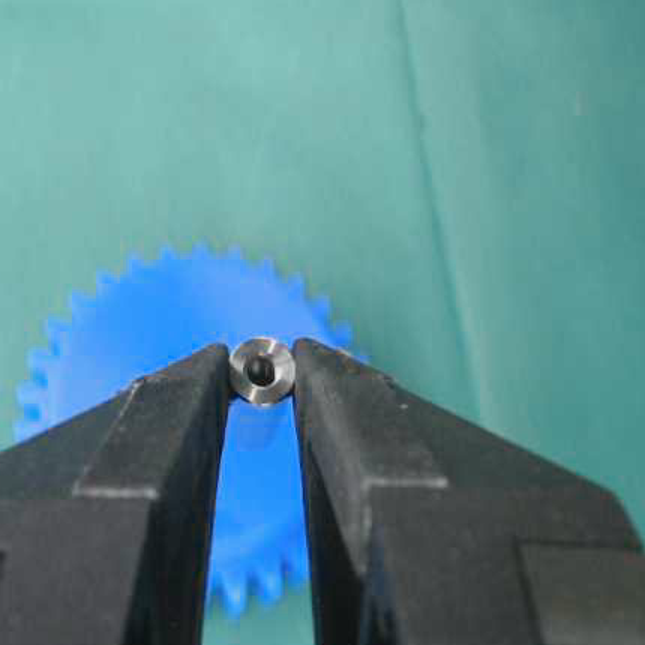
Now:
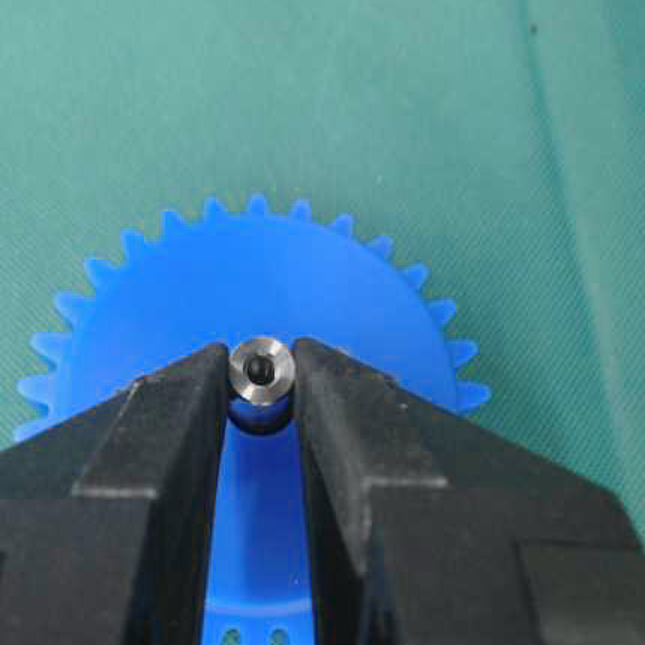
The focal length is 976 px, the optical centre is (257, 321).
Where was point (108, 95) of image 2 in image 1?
[87, 174]
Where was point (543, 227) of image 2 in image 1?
[430, 278]
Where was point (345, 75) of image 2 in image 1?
[275, 159]
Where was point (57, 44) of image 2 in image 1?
[47, 134]
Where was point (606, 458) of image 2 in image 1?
hidden
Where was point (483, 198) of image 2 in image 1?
[383, 255]
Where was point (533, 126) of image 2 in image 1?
[423, 200]
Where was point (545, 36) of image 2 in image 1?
[433, 130]
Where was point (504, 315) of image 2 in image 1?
[399, 347]
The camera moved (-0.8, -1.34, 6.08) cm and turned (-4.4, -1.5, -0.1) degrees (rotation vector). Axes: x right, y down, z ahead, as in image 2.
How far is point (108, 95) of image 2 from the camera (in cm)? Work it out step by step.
Same point in image 1: (87, 174)
Lens distortion: small
Without the rotation = (87, 174) rotated by (4.4, 1.5, 0.1) degrees = (111, 97)
Shift in x = 111 - 108 = 3 px, too small to triangulate
Depth ≈ 24.3 cm
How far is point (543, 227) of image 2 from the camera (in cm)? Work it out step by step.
Same point in image 1: (430, 278)
Lens distortion: small
Without the rotation = (430, 278) rotated by (4.4, 1.5, 0.1) degrees = (458, 202)
Shift in x = 458 - 543 = -85 px
Pixels from centre = 458 - 257 = 201 px
Depth = (focal length * move right - pixels from centre * move ahead) / shift = (976 * (-0.8) - 201 * 6.08) / (-85) = (-780.8 - 1222.08) / (-85) = -2002.88 / (-85) = 23.6 cm
